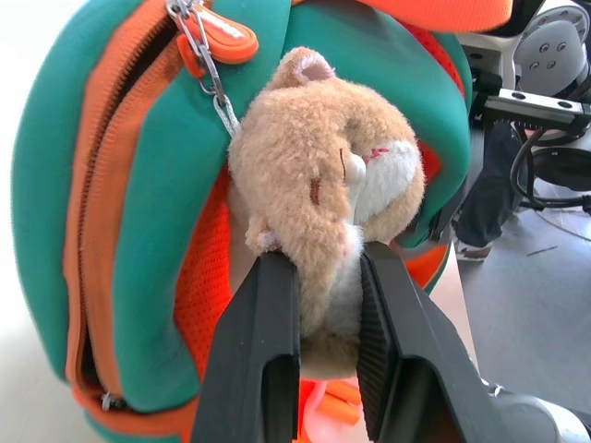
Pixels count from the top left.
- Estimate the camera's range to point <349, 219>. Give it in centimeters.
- The depth is 8 cm.
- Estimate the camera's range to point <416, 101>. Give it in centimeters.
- The depth is 12 cm.
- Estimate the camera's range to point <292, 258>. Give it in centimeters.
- The depth is 8 cm.
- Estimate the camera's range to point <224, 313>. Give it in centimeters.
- The depth is 7 cm.
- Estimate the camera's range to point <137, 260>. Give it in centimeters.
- The depth is 9 cm.
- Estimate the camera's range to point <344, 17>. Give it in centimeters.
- The depth is 12 cm.
